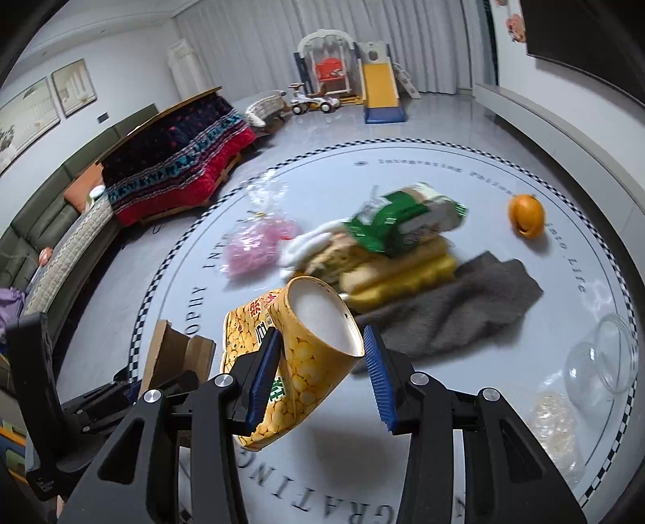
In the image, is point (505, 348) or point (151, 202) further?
point (151, 202)

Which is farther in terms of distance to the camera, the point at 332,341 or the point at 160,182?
the point at 160,182

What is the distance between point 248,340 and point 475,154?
54.1 cm

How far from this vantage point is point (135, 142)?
968mm

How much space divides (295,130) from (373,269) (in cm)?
228.9

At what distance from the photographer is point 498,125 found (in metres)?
1.572

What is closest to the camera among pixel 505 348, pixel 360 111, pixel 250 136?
pixel 505 348

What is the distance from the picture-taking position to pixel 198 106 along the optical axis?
1149mm

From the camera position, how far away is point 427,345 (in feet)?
0.629

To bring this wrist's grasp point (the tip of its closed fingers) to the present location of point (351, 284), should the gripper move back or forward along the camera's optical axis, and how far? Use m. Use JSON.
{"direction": "forward", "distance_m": 0.091}

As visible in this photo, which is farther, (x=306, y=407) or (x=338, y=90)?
(x=338, y=90)

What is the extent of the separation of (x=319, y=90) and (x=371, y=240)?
120.85 inches

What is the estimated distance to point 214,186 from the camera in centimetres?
131.1

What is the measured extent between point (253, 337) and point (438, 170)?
41.9 cm

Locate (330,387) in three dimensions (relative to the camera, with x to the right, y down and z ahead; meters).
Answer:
(0.004, 0.054, 0.108)

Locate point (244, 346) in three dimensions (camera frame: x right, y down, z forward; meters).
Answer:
(-0.046, 0.044, 0.138)

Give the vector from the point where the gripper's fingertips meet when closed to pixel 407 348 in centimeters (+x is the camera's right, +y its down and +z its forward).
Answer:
(7.1, 2.9, 6.6)

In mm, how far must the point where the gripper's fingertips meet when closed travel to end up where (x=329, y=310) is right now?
17

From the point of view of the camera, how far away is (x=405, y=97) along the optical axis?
2.442m

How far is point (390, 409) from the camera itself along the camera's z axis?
0.066 metres

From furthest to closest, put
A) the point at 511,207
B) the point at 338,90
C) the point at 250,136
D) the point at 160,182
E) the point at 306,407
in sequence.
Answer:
the point at 338,90 → the point at 250,136 → the point at 160,182 → the point at 511,207 → the point at 306,407

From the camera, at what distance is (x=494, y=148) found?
4.131 ft

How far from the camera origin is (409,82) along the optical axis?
2.154m

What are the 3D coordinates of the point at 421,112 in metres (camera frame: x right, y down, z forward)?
(0.974, -1.564, 1.916)

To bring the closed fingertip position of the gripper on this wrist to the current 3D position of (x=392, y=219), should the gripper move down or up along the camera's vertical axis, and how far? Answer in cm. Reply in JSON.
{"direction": "up", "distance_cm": 7.9}

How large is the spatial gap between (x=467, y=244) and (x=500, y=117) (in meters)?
2.775

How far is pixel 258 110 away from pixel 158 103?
6.278 feet
